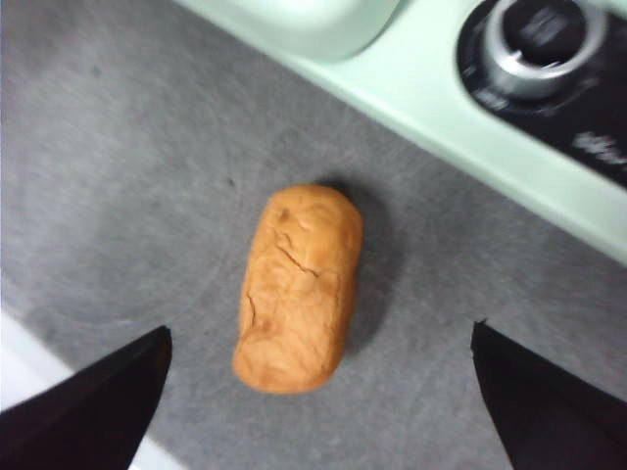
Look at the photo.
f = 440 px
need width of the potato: 4.8 centimetres
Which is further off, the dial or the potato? The potato
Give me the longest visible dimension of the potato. 8.9 centimetres
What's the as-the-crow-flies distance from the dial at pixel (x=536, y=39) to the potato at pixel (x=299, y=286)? 11.8 centimetres
